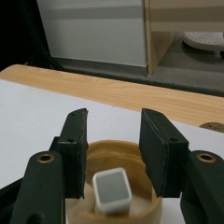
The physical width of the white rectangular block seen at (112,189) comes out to 1.7 cm.
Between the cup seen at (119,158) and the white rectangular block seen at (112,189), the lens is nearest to the white rectangular block.
